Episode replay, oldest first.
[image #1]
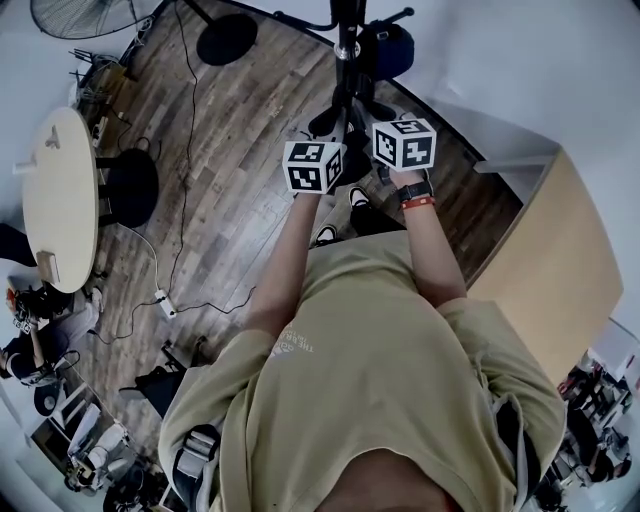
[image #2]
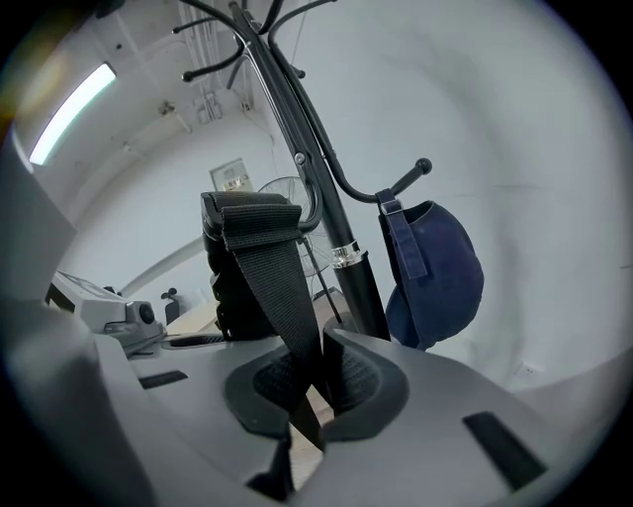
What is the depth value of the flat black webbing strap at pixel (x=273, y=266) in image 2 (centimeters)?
7.7
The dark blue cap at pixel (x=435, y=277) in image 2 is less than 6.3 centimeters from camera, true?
No.
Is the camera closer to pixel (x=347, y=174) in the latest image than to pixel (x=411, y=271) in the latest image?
No.
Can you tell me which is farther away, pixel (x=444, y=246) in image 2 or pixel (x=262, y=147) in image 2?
pixel (x=262, y=147) in image 2
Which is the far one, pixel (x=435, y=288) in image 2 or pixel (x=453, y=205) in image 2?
pixel (x=453, y=205) in image 2
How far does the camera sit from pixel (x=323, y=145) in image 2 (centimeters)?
15.6
